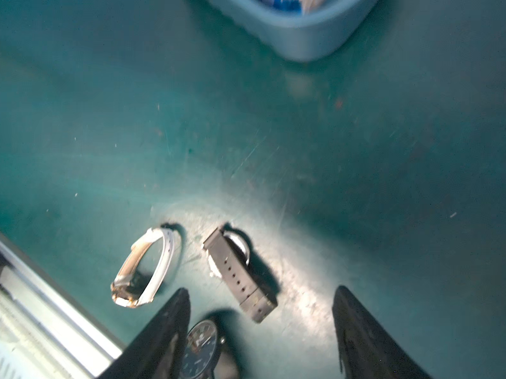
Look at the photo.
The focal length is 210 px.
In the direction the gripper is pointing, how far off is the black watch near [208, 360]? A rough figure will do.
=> 3 cm
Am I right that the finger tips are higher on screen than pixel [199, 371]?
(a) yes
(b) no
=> (a)
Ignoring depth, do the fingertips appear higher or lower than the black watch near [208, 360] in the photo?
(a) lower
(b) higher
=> (b)
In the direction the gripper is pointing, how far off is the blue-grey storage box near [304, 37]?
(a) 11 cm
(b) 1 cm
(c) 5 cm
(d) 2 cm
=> (a)
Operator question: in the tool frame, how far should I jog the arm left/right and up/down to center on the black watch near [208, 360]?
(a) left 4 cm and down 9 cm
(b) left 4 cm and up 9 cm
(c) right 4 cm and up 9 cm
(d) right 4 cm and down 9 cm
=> (a)
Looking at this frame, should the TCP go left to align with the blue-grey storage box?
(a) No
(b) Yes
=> (a)
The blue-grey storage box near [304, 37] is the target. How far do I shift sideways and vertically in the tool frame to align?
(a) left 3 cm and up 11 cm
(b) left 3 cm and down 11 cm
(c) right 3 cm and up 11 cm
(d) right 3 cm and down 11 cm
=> (c)
